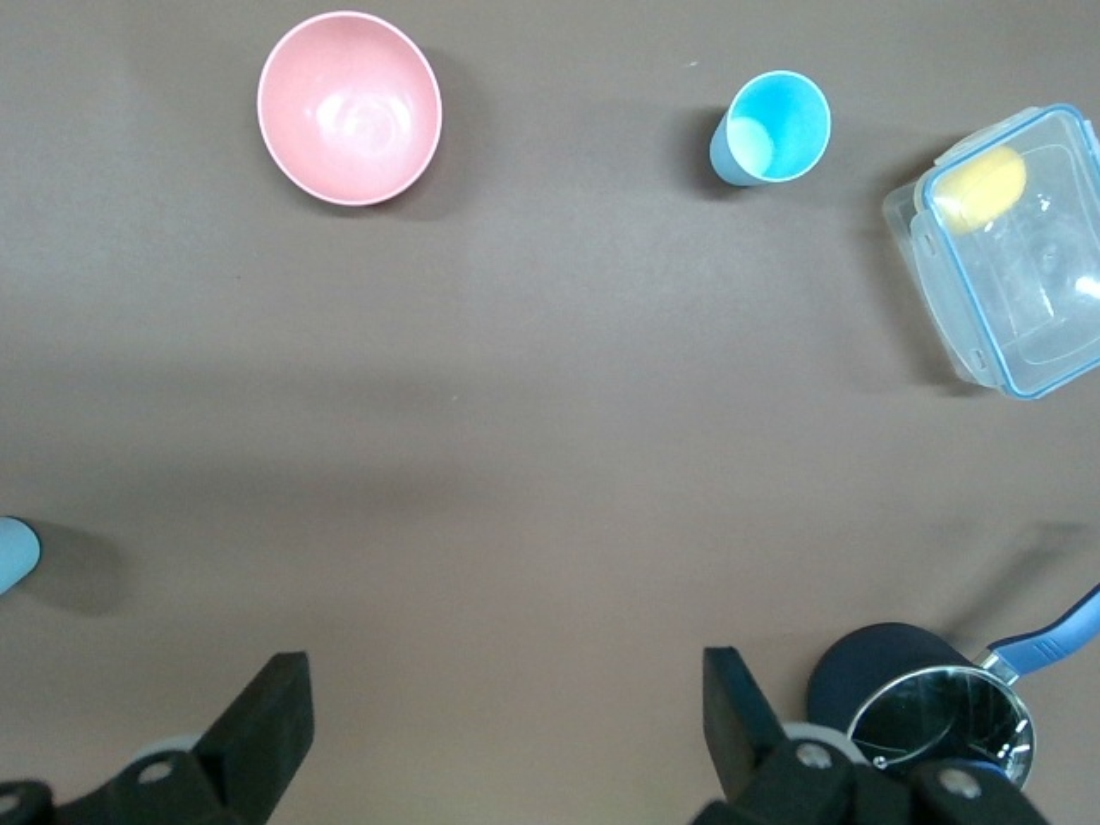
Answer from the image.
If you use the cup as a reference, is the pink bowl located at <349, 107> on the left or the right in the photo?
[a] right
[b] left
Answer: b
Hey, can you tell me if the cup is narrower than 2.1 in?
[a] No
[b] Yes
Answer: a
